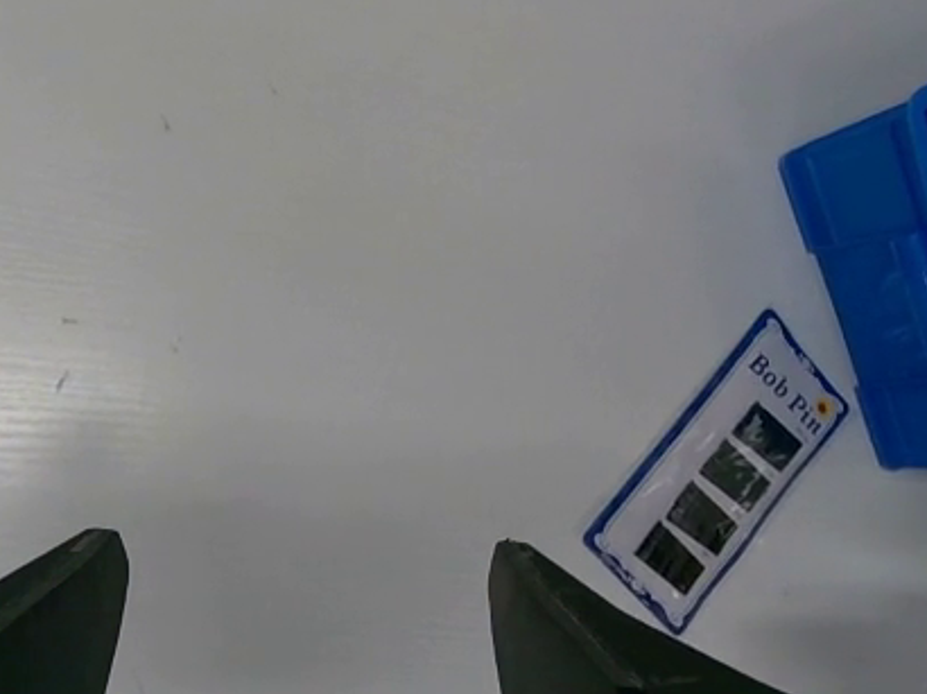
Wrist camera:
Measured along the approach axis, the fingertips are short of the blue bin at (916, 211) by 10.6 in.
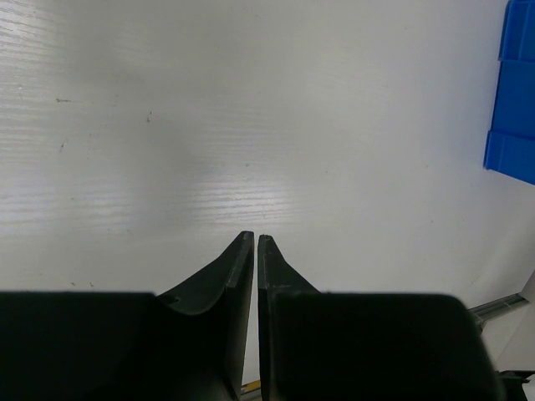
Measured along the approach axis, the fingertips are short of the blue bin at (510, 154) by 7.7 in.
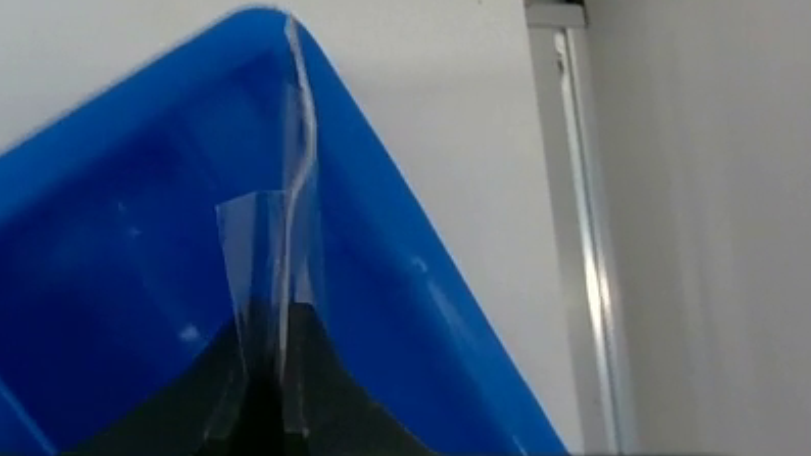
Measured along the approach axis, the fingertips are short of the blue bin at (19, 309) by 1.4 in.
